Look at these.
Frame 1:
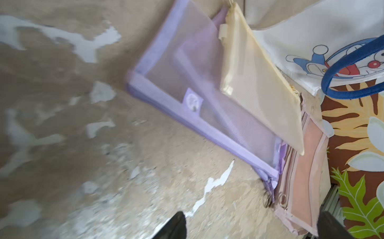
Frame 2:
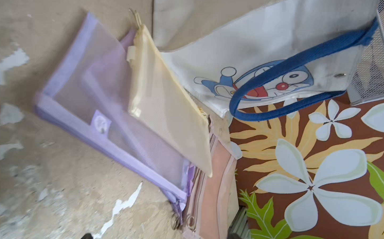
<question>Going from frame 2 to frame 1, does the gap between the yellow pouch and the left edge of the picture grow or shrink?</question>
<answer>grow</answer>
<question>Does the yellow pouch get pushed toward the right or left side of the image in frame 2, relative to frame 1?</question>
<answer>left</answer>
